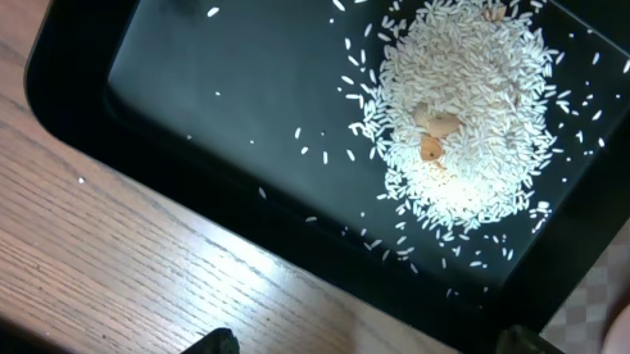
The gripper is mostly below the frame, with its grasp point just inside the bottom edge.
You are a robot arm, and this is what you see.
[request] The black tray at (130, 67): left or right of the hand?
[reply] Left
[request] How much farther forward along the tool axis is the black tray than the fingertips?
[reply] Approximately 5.9 inches
[request] Up-down offset from the TCP line to the black tray, per the wrist camera?
[reply] Up 1.6 inches
